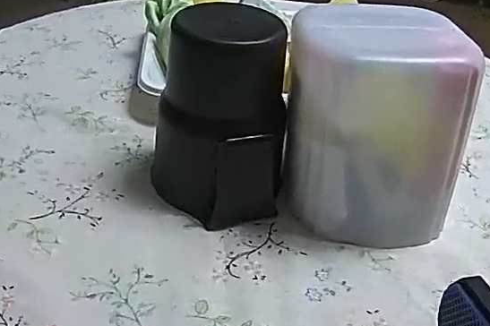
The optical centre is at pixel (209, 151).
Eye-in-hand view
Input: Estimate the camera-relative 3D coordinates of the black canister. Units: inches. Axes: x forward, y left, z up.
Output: (12.2, -0.3, 0.4)
